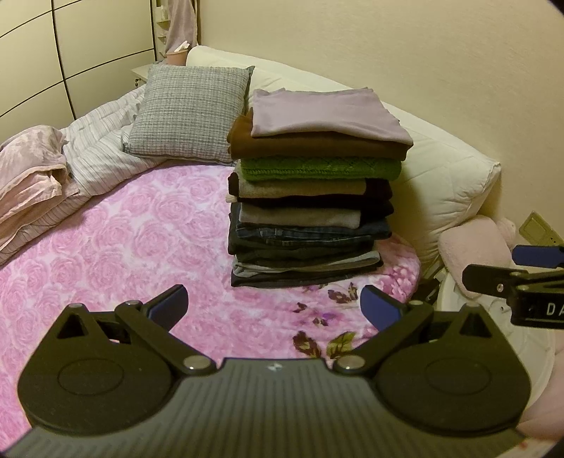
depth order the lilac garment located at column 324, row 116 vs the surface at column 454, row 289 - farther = surface at column 454, row 289
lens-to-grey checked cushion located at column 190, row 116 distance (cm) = 77.6
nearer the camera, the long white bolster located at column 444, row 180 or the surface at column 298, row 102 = surface at column 298, row 102
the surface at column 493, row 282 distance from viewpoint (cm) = 13.0
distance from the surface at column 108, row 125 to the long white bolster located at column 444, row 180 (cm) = 117.0
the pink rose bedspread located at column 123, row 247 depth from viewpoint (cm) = 62.9
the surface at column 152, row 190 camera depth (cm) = 77.8
